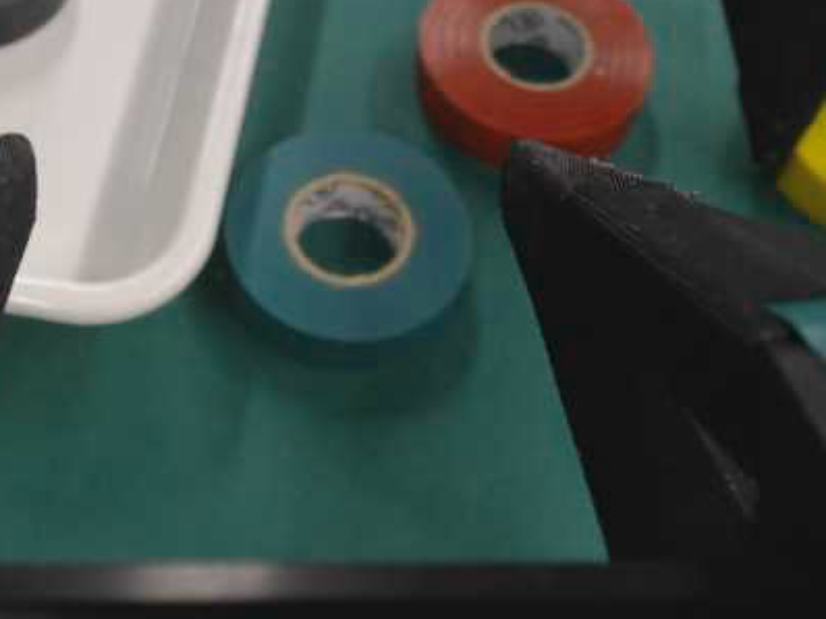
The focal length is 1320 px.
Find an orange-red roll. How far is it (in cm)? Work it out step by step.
Position in the image: (538, 5)
Endpoints: (417, 71), (650, 48)
Apparent span = sqrt((650 - 417)^2 + (71 - 48)^2) = 234 px
True span ≈ 7.4 cm
Distance from the camera = focal length * true span / apparent span = 1320 * 7.4 / 234 = 41.7 cm
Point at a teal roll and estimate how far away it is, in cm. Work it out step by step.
Position in the image: (368, 177)
Endpoints: (227, 245), (472, 245)
Apparent span = 472 - 227 = 245 px
True span ≈ 6.8 cm
Distance from the camera = focal length * true span / apparent span = 1320 * 6.8 / 245 = 36.6 cm
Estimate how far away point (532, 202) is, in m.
0.153
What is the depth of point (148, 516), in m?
0.338
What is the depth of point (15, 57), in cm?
42.5
